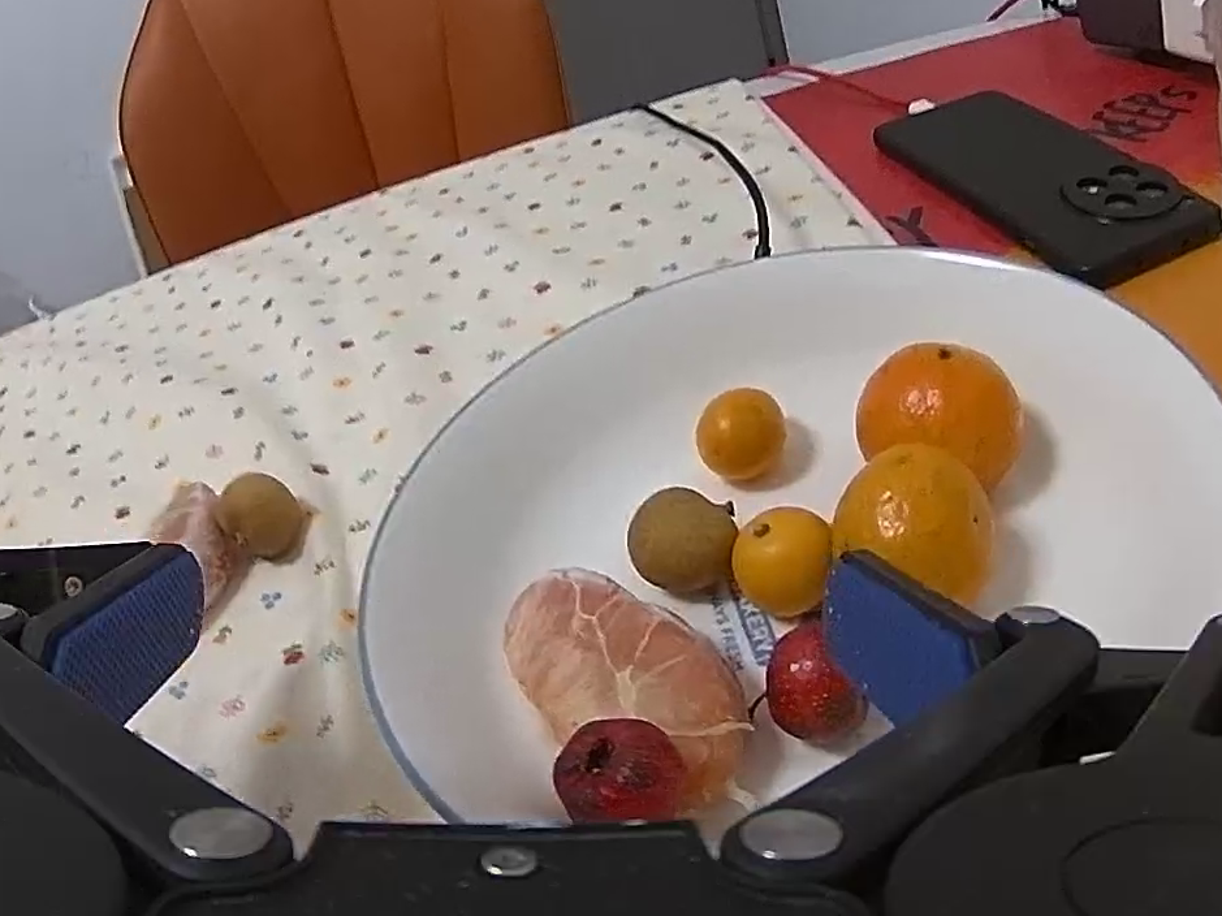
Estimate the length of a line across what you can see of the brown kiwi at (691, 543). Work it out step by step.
Physical size ≈ 2.5 cm
Endpoints: (627, 535), (731, 549)
Size in the image = √((731 - 627)² + (549 - 535)²) = 105 px
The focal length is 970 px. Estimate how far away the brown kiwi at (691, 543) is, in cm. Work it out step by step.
Distance = focal length × physical size / size in the image = 970 × 2.5 / 105 = 23.1 cm
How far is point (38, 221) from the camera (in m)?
1.925
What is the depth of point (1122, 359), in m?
0.210
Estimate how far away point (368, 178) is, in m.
1.054
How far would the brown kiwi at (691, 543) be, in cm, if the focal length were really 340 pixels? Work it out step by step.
Distance = focal length × physical size / size in the image = 340 × 2.5 / 105 = 8.1 cm
